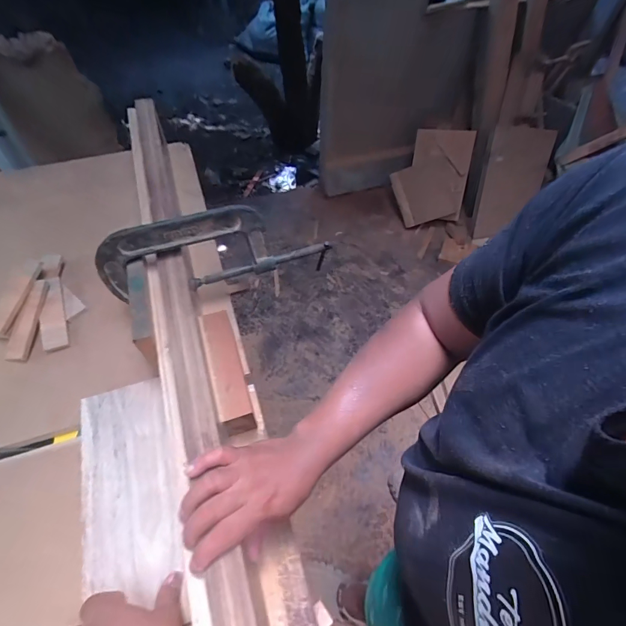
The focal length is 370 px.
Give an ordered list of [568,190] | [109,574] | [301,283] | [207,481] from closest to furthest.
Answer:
1. [568,190]
2. [207,481]
3. [109,574]
4. [301,283]

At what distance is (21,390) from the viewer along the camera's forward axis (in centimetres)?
53.8

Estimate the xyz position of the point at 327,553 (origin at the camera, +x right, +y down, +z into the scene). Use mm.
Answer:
(45, 766, 1176)

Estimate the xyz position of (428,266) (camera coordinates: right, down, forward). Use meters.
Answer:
(0.595, -0.240, 1.897)

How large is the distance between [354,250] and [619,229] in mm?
1757

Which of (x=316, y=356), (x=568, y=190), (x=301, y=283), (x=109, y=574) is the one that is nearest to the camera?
(x=568, y=190)

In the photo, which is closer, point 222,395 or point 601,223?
point 601,223

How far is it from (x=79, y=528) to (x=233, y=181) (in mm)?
2499

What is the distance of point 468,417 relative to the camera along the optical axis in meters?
0.271

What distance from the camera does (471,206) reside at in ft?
6.404

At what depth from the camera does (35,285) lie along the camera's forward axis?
58.8 centimetres

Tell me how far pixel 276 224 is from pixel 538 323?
1812 millimetres

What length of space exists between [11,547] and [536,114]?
2.240 m

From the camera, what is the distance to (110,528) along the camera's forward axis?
0.432 metres

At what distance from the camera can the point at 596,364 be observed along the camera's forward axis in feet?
0.648

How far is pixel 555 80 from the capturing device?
1666mm

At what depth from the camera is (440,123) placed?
2.097 metres

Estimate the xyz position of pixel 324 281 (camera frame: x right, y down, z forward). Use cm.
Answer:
(5.9, -16.0, 186.6)

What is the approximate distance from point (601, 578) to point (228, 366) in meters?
0.414

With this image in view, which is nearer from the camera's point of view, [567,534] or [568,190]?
[567,534]

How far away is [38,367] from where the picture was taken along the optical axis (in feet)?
1.811

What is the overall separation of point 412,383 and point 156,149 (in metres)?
0.612
